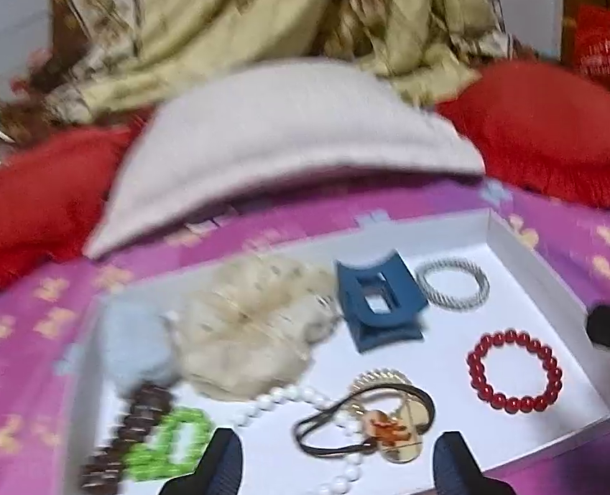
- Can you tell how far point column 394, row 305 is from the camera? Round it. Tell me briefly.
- 29 centimeters, roughly.
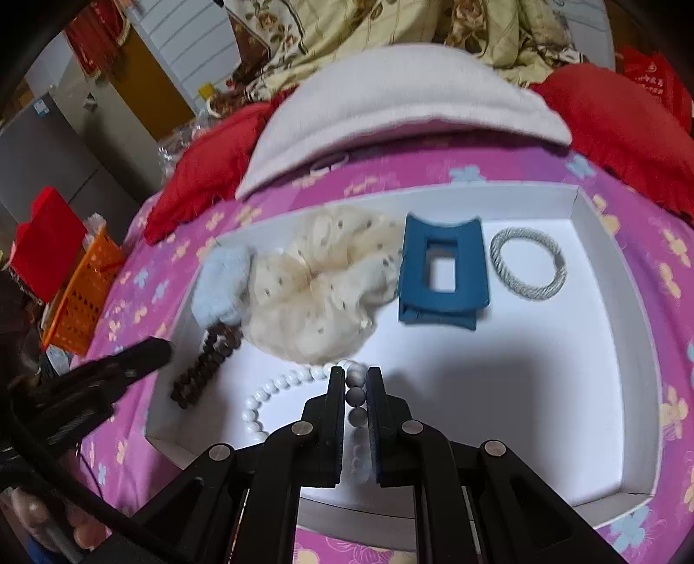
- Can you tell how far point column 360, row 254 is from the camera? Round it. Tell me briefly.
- 17 centimeters, roughly.
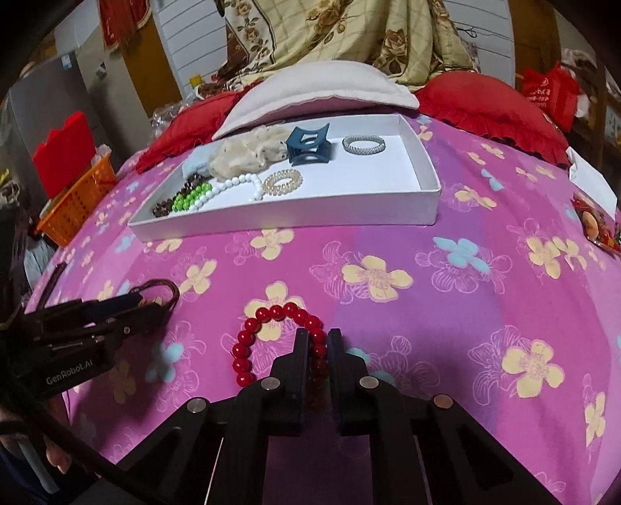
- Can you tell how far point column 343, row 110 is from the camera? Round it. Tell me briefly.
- 41 centimeters, roughly.
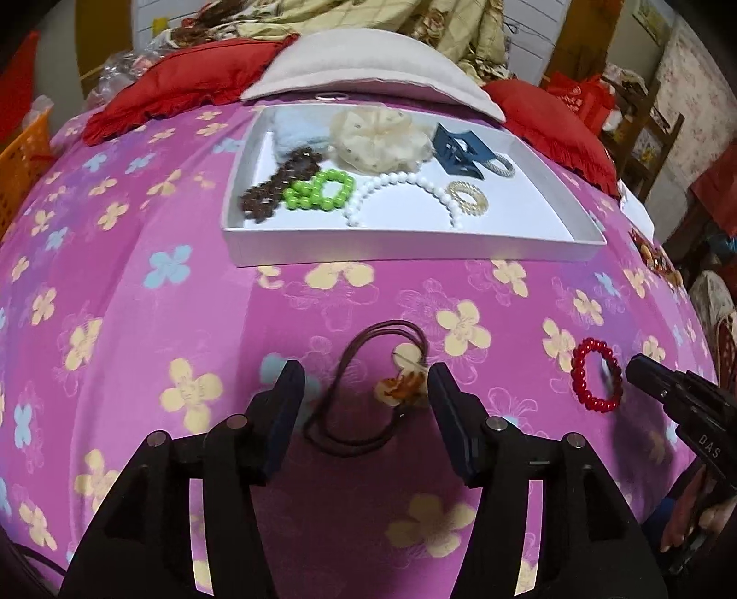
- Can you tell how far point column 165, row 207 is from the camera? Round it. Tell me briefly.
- 19 centimeters, roughly.
